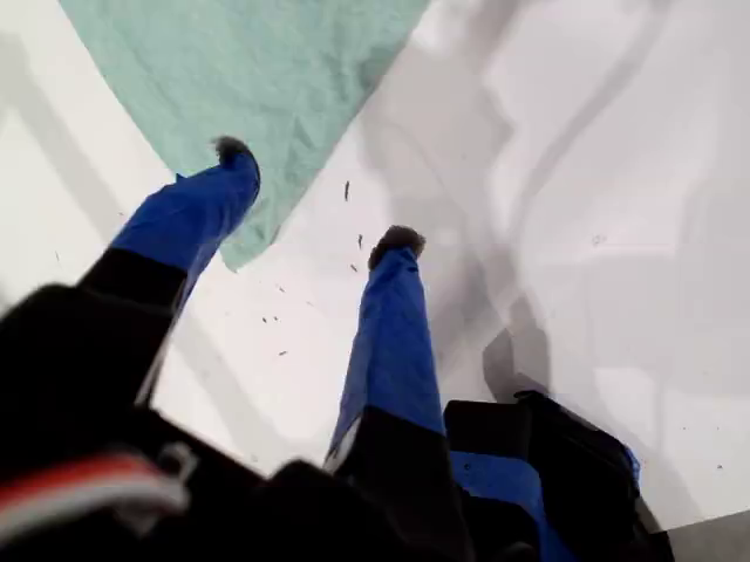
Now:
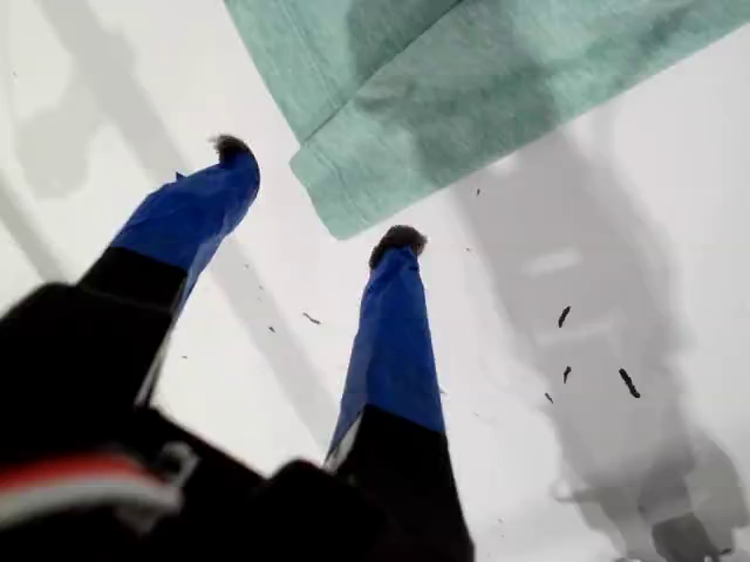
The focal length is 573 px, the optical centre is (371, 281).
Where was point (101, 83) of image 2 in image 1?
out of view
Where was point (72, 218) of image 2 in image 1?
out of view
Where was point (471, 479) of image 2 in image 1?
[318, 368]
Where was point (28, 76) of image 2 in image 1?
out of view
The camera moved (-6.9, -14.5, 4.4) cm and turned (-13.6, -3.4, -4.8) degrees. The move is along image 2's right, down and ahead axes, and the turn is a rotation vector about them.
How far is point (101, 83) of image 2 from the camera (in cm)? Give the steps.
Same point in image 1: out of view, so can't triangulate
Depth ≈ 28.6 cm
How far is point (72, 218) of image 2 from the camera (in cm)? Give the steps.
Same point in image 1: out of view, so can't triangulate
Depth ≈ 35.2 cm
